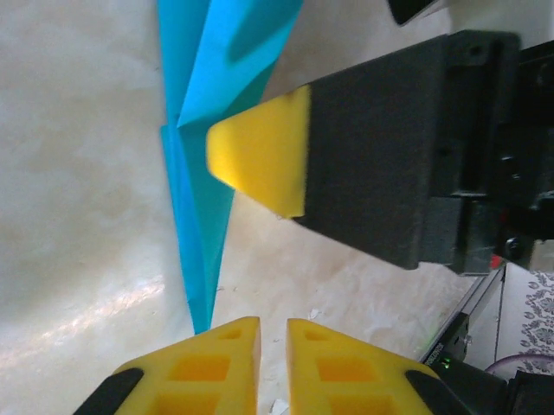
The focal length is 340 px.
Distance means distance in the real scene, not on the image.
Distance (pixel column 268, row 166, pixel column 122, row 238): 6.1cm
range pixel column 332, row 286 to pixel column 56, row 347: 15.1cm
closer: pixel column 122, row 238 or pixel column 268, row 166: Pixel column 268, row 166
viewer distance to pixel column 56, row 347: 10.8cm
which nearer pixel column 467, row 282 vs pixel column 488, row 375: Pixel column 488, row 375
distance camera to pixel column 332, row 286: 21.4cm
